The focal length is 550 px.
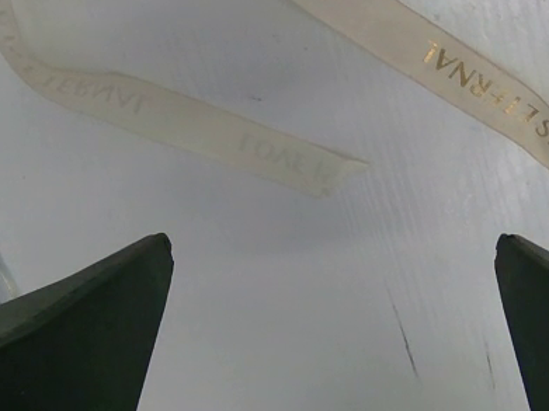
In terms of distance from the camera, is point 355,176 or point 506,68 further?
point 355,176

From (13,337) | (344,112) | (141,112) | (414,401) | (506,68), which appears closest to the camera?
(13,337)

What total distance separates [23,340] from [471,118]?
0.209 m

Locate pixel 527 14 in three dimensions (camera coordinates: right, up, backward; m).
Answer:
(0.107, 0.081, -0.220)

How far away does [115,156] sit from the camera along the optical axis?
0.949 feet

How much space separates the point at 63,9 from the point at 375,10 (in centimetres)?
14.5

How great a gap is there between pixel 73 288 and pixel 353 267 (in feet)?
0.637

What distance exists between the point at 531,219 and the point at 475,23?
0.320 feet

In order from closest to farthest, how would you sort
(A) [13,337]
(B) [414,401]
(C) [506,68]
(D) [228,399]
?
(A) [13,337], (C) [506,68], (B) [414,401], (D) [228,399]

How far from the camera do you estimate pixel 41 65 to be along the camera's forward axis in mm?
279

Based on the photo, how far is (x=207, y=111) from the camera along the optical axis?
0.269 meters

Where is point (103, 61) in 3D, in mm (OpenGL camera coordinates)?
(-81, 69, -271)

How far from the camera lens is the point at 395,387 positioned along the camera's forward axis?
12.19 inches

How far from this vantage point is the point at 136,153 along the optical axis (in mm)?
286

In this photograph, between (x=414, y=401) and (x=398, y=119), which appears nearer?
(x=398, y=119)

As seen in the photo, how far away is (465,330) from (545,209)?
3.09 inches

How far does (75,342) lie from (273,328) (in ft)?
0.710

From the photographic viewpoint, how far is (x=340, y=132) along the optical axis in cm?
25.8

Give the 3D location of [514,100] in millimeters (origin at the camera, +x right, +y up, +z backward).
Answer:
(107, 47, -234)

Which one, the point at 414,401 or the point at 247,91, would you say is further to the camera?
the point at 414,401

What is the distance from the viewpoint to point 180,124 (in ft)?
0.900

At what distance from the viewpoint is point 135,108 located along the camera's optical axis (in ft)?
0.905

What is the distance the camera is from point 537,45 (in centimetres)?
22.4
